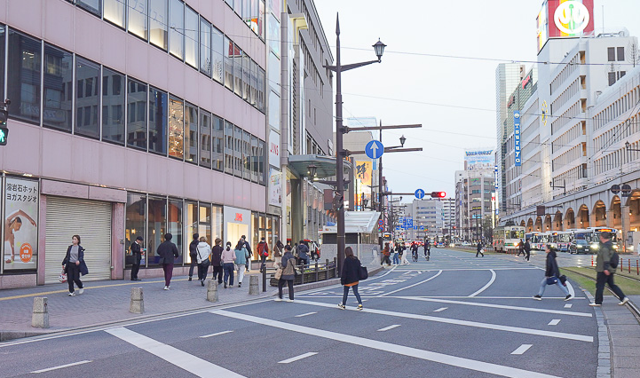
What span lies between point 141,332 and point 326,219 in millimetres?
64682

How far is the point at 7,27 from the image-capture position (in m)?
20.9

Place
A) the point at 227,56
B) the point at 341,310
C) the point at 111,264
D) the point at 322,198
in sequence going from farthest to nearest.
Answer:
1. the point at 322,198
2. the point at 227,56
3. the point at 111,264
4. the point at 341,310

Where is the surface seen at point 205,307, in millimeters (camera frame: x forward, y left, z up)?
(18878, 2964, -3064)

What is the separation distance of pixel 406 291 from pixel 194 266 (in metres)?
12.0

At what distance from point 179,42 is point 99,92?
7.14 metres

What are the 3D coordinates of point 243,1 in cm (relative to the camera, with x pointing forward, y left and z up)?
(4124, 435, 1069)

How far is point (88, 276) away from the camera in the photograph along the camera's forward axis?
990 inches

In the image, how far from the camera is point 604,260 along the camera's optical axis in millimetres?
17750

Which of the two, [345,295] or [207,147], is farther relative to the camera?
[207,147]

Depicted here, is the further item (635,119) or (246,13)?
(635,119)

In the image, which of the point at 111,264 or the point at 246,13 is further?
the point at 246,13

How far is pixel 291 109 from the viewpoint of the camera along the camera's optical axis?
52.6 m

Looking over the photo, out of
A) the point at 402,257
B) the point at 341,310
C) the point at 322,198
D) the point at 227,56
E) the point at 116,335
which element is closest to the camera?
the point at 116,335

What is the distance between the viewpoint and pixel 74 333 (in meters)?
13.7

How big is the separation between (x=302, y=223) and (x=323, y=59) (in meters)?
25.3

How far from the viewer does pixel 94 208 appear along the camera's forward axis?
25.6 meters

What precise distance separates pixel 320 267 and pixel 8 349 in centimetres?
1965

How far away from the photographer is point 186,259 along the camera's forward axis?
106 ft

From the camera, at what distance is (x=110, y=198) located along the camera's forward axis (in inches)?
1016

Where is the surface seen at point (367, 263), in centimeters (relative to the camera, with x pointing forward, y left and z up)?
(5300, -349, -540)

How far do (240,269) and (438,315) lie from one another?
11810 millimetres

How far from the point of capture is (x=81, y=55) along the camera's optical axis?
2436 centimetres
